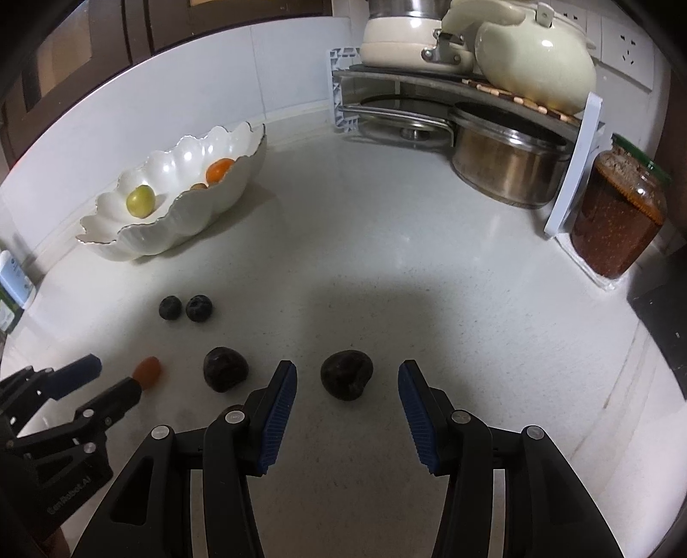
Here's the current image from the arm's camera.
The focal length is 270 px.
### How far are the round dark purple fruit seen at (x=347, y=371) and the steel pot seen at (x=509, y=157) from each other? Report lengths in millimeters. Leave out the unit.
272

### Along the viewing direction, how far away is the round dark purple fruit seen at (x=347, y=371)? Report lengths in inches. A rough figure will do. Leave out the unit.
5

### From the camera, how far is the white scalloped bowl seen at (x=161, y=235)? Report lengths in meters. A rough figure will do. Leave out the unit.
0.20

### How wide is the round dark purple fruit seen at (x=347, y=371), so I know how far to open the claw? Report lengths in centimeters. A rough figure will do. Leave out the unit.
3

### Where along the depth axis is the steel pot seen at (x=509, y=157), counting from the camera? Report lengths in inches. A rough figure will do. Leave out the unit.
9

